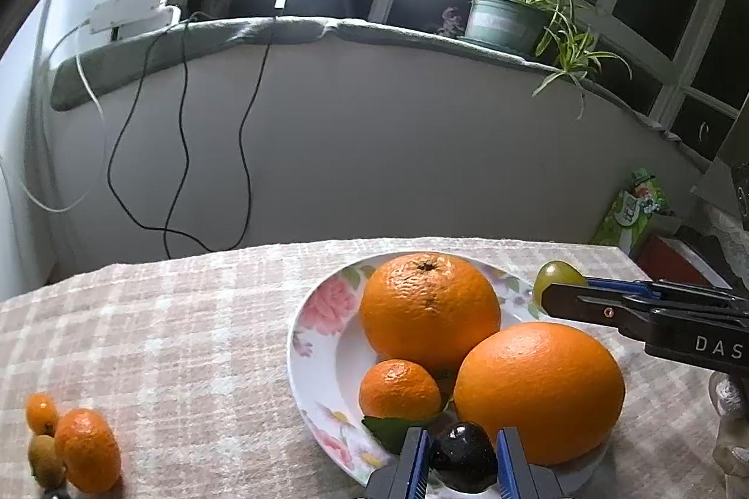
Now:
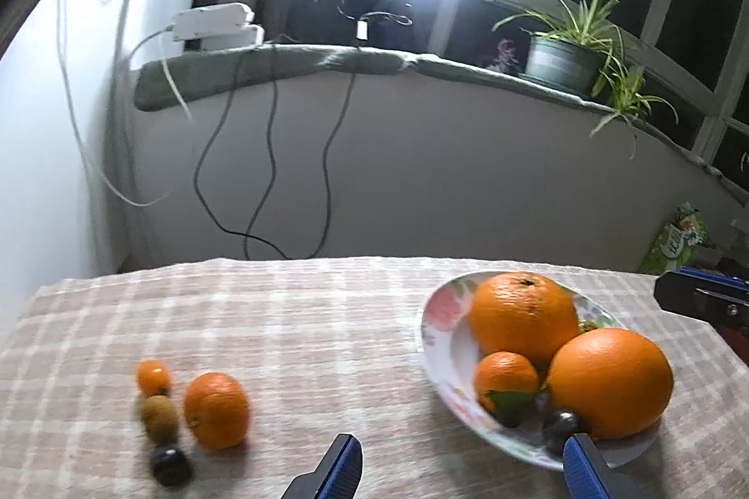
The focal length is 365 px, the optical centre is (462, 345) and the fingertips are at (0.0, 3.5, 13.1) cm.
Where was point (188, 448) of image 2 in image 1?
[72, 492]
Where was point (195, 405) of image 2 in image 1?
[61, 449]
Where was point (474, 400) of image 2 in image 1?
[361, 426]
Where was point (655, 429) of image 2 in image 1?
[605, 445]
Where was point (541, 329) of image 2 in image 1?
[443, 328]
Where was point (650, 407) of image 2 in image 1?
[594, 422]
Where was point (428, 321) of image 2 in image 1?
[305, 324]
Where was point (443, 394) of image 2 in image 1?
[309, 422]
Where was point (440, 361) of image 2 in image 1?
[317, 376]
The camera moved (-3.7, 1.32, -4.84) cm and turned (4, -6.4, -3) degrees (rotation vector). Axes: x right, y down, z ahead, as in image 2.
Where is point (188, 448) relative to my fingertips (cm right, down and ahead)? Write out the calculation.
Match in image 1: (72, 492)
Lens distortion: too large to triangulate
Depth ≈ 15.3 cm
Right of the camera ≈ -15.1 cm
Down from the camera ≈ 5.7 cm
From the fingertips = (right, down, depth) − fingertips = (-15.1, 5.7, 15.3) − (0.0, 3.5, 13.1) = (-15.1, 2.2, 2.2) cm
If I closed now, would that point be between the fingertips? no
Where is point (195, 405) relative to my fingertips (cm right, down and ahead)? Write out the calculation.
Match in image 1: (61, 449)
Lens distortion: too large to triangulate
Depth ≈ 14.1 cm
Right of the camera ≈ -13.0 cm
Down from the camera ≈ 2.9 cm
From the fingertips = (right, down, depth) − fingertips = (-13.0, 2.9, 14.1) − (0.0, 3.5, 13.1) = (-13.0, -0.6, 1.0) cm
If I closed now, would that point be between the fingertips? no
